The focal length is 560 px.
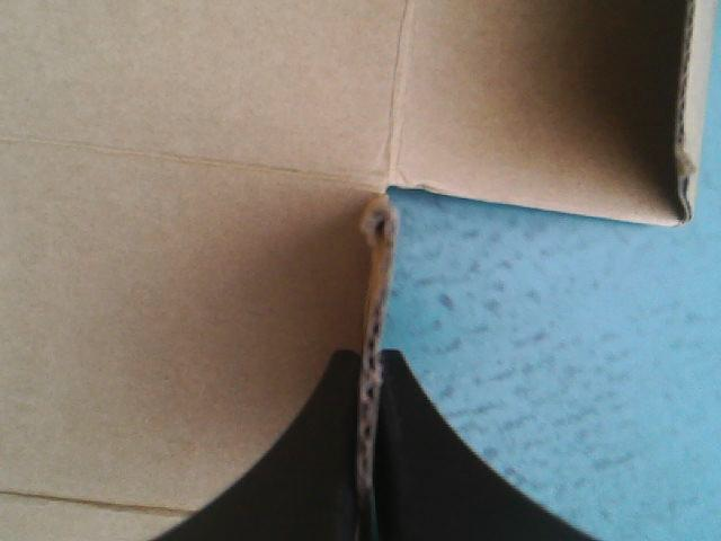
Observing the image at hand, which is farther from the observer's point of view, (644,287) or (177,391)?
(644,287)

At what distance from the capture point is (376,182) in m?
0.171

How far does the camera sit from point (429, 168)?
0.173 meters

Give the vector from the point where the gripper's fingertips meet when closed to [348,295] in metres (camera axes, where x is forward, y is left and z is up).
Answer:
(0.050, 0.005, 0.016)

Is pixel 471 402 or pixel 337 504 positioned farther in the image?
pixel 471 402

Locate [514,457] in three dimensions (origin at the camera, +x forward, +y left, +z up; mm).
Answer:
(188, -52, -71)

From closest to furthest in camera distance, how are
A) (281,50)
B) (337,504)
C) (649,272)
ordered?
(337,504) → (281,50) → (649,272)

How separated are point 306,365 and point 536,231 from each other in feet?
0.285

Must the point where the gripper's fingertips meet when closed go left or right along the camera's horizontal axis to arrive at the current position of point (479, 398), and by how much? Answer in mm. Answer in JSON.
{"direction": "right", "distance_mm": 38}

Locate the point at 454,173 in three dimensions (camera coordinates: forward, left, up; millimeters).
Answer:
(174, -30, 22)

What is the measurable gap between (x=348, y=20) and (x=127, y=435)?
14.2 centimetres

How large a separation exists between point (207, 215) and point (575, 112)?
0.388 feet

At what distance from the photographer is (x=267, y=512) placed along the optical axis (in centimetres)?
6.4

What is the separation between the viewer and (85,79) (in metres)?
0.164

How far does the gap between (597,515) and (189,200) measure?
172 millimetres

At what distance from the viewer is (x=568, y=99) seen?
175 mm

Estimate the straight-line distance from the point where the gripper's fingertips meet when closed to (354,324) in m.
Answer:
0.051

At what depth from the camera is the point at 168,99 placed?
166 millimetres

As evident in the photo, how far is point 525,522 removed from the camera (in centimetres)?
6.2

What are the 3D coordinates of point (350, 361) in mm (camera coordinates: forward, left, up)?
(111, 2, -23)

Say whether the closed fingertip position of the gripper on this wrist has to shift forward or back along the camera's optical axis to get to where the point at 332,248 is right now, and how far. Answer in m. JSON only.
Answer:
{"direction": "forward", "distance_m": 0.049}

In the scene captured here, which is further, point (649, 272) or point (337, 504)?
point (649, 272)

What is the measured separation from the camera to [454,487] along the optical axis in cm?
7.1

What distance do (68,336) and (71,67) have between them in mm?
79

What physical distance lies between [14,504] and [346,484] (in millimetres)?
149

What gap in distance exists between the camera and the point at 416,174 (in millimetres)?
172

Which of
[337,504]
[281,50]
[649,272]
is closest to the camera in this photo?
[337,504]
